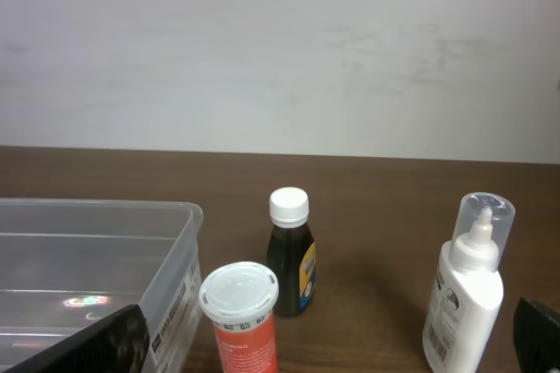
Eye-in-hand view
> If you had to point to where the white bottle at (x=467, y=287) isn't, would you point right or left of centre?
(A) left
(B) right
(A) left
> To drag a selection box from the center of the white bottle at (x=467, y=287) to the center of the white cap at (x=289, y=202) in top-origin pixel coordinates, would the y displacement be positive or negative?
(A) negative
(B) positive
(A) negative
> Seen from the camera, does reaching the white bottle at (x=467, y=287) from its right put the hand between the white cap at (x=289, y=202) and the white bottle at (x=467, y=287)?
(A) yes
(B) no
(B) no
